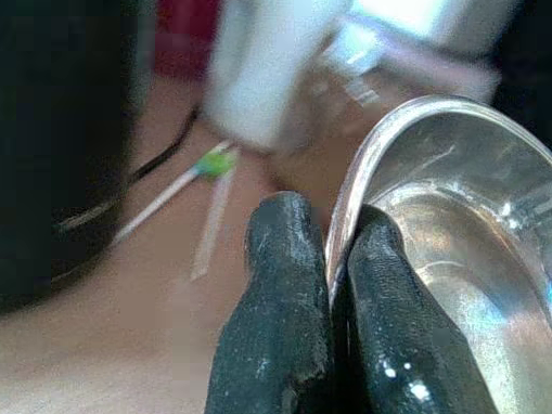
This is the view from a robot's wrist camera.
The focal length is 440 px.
Input: Does the spot at pixel 371,302 appear closer to the camera than the spot at pixel 64,178 in this picture? Reply YES or NO.
Output: YES
Input: In terms of depth, which comes first from the camera: the spot at pixel 74,380 or the spot at pixel 446,386?
Output: spot at pixel 446,386
Input: Depth of the spot at pixel 24,172 from the viewer? (in cm)
Output: 17.2
Input: Next: the spot at pixel 359,222 or the spot at pixel 176,217, which is closer to the camera?
Output: spot at pixel 359,222
